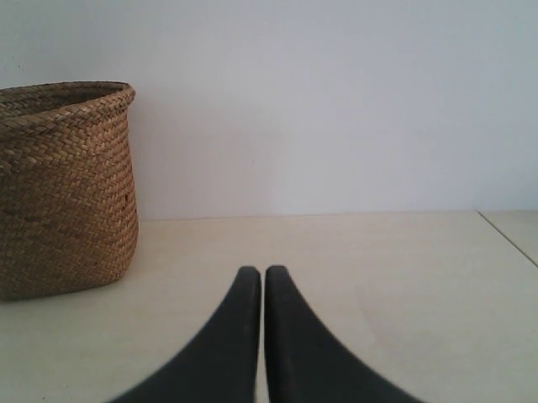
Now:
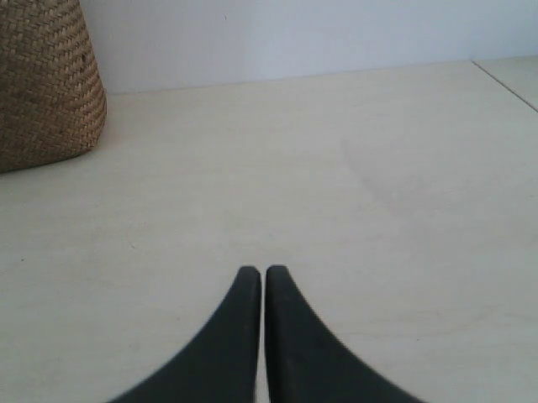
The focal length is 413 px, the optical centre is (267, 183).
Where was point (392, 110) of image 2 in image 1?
[404, 257]
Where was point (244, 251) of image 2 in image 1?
out of view
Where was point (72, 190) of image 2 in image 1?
[97, 322]
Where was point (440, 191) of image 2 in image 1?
[453, 353]
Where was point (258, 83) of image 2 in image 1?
[278, 219]
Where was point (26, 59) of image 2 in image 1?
[79, 201]
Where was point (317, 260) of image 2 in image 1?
out of view
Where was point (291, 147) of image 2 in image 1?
[307, 290]
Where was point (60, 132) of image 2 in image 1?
[95, 264]
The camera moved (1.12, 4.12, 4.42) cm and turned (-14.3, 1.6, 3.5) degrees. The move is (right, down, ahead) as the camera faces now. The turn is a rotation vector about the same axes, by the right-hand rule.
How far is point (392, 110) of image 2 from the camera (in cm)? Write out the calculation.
In image 1: (404, 257)
Lens distortion: small
With the camera's turn undone = (404, 257) rotated by (14.3, -1.6, -3.5) degrees = (391, 145)
Shift in y = 145 - 110 = 35 px
Pixels from centre = 145 - 183 = -38 px
Depth = (focal length * move down - pixels from centre * move ahead) / shift = (413 * 4.12 - (-38) * 4.42) / 35 = (1701.56 - (-167.96)) / 35 = 1869.52 / 35 = 53.4 cm
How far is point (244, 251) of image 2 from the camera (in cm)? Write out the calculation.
In image 1: out of view, so can't triangulate
Estimated depth ≈ 36.2 cm
